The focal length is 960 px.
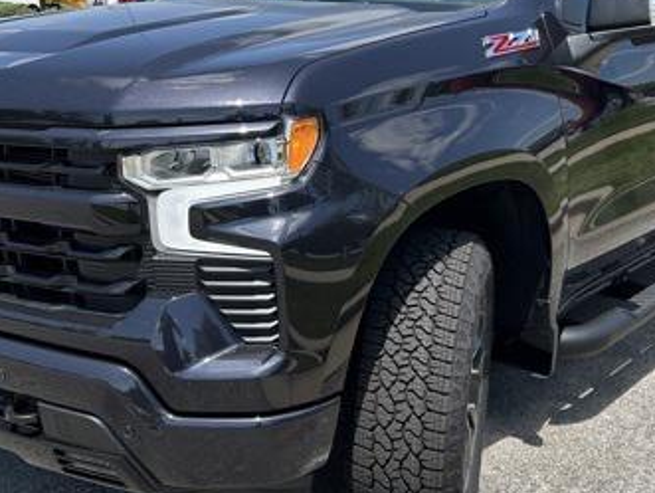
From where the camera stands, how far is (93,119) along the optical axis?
6.66 feet

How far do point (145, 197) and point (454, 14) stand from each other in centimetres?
112

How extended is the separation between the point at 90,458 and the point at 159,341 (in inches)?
14.5

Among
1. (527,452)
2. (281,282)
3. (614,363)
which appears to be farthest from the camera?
(614,363)

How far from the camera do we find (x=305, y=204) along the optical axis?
203 centimetres

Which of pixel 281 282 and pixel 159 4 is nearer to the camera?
pixel 281 282

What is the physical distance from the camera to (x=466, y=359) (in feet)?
7.86

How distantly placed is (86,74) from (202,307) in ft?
1.91

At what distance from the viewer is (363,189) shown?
2122 mm

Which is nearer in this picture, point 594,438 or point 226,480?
point 226,480

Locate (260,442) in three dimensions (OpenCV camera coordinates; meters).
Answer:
(-0.14, 0.42, 2.10)

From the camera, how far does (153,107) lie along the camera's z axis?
2008mm

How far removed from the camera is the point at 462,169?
93.6 inches

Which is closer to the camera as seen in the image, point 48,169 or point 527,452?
point 48,169

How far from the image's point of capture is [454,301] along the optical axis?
2375mm

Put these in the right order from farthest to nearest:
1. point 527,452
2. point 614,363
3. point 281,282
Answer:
point 614,363
point 527,452
point 281,282

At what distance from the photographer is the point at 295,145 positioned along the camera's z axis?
2.03m

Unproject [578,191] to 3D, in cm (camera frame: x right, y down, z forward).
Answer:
(76, -17, 290)

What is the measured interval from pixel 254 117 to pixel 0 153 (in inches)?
24.1

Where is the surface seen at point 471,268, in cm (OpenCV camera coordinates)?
(37, 5, 246)

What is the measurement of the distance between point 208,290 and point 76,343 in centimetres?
33

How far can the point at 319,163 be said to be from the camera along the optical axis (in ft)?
6.72

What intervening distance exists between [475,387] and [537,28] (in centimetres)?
105
